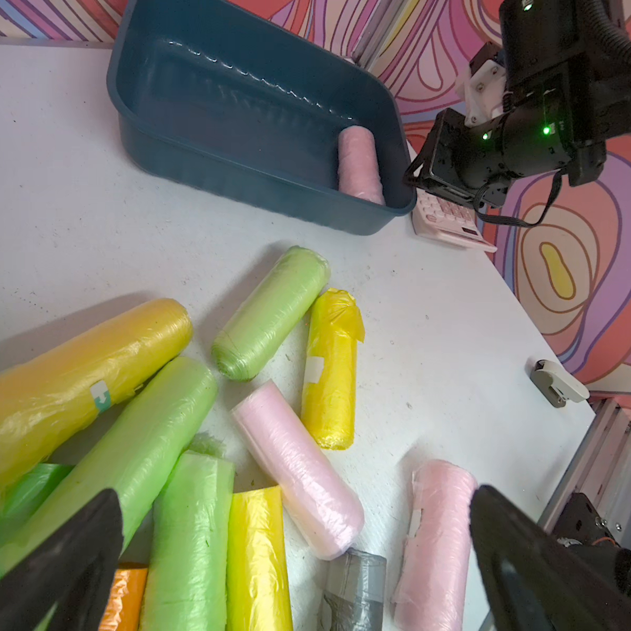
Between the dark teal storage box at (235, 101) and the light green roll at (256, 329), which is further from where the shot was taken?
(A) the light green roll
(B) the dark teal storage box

(B) the dark teal storage box

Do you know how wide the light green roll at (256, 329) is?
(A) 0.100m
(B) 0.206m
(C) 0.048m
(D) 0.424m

(C) 0.048m

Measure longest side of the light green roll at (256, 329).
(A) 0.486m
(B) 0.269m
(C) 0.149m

(C) 0.149m

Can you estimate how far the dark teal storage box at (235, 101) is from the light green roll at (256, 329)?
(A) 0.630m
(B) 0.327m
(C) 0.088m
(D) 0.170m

(B) 0.327m

